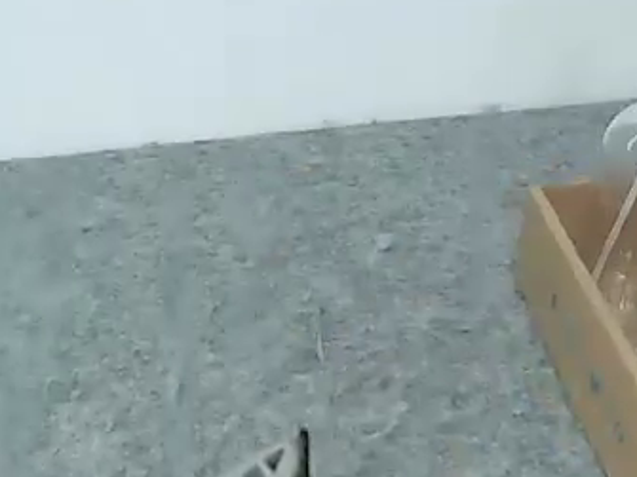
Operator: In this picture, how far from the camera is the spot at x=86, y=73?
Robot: The depth is 41.9 centimeters.
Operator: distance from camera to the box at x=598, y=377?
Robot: Around 27.1 centimeters.
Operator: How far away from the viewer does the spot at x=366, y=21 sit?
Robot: I'd say 42.9 centimeters.
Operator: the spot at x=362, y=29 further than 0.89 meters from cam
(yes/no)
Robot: no
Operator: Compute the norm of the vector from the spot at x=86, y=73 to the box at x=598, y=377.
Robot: Roughly 27.5 centimeters.
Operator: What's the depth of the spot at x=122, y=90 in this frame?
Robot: It's 42.5 centimeters away.
